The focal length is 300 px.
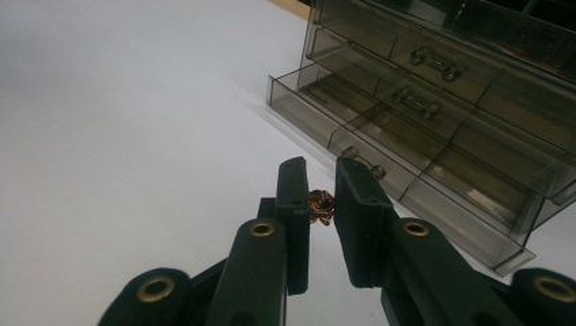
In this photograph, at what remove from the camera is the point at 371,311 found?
165mm

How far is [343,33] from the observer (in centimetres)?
24.3

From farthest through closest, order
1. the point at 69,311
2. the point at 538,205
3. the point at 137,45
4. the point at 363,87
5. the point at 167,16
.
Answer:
the point at 167,16, the point at 137,45, the point at 363,87, the point at 538,205, the point at 69,311

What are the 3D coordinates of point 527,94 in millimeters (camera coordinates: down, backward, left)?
(-41, -175, -143)

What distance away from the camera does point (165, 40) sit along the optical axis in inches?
13.76

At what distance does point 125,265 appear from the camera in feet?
0.533

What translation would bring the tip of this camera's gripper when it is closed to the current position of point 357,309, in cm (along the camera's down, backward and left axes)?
(7.5, -5.2, -3.0)

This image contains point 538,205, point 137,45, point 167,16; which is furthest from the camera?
point 167,16

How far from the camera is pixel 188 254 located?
17.2 cm

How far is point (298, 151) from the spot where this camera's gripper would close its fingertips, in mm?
136

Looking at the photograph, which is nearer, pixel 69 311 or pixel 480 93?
pixel 69 311

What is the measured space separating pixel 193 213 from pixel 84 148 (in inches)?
4.01

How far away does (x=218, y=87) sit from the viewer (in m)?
0.295

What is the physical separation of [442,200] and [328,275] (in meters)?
0.090

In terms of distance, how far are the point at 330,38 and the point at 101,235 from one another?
22.5cm

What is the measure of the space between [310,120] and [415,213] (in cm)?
10.9

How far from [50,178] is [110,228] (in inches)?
2.42

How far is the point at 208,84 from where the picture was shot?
0.973 feet

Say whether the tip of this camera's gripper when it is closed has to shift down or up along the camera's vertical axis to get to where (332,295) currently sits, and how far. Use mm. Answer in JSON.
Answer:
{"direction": "down", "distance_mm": 69}

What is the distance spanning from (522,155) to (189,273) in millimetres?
221

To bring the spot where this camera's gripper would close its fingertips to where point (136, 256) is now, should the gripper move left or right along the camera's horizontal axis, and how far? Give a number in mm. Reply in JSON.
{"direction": "left", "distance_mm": 95}

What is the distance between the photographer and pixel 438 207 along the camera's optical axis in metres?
0.199

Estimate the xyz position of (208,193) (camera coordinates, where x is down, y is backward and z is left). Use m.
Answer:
(0.021, -0.205, 0.055)

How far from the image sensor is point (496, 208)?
224 mm

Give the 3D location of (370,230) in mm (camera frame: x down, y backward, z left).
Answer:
(17, -73, -20)

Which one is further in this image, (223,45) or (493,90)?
(223,45)

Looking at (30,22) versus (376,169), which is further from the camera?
(30,22)
